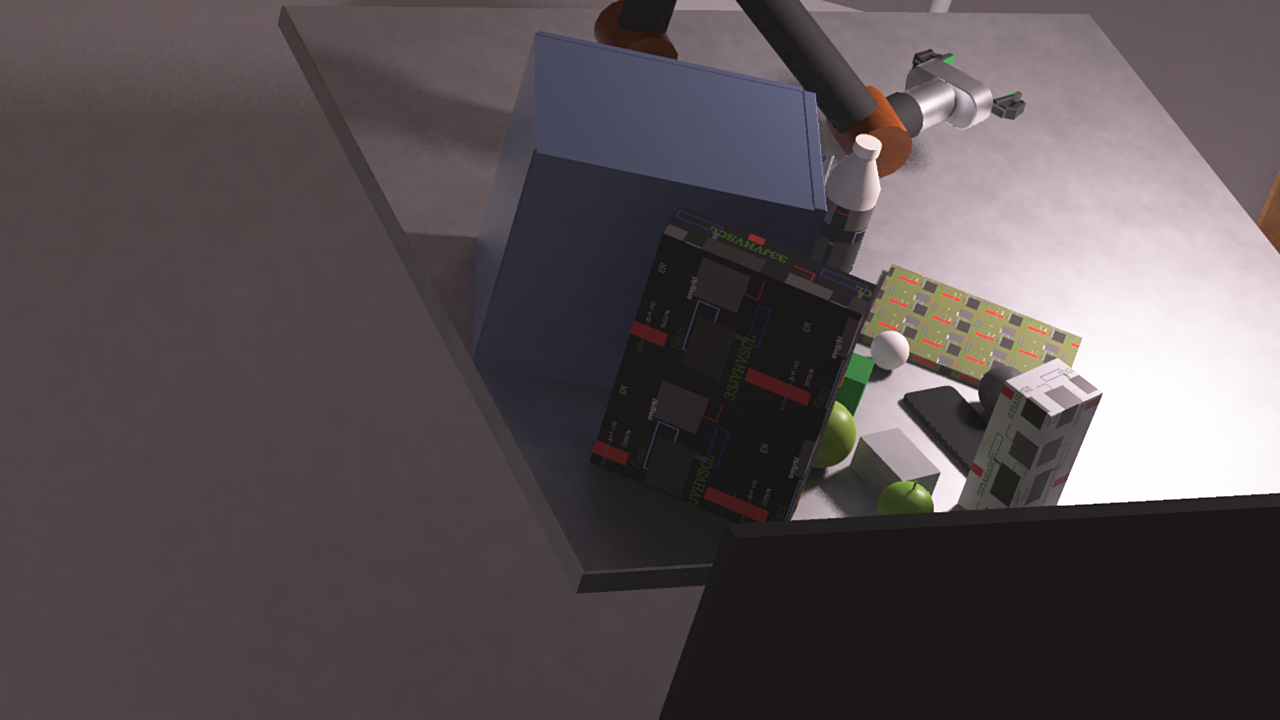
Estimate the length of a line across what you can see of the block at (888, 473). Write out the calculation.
True size ≈ 6.4 cm
Endpoints: (873, 488), (915, 447)
Size in the image = √((915 - 873)² + (488 - 447)²) = 59 px
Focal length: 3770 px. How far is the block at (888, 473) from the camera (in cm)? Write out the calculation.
Distance = focal length × true size / size in the image = 3770 × 6.4 / 59 = 408.9 cm
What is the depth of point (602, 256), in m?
3.91
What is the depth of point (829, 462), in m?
3.97
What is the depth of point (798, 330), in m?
3.74
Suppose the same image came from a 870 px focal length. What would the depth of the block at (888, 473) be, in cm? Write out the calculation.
Distance = focal length × true size / size in the image = 870 × 6.4 / 59 = 94.4 cm
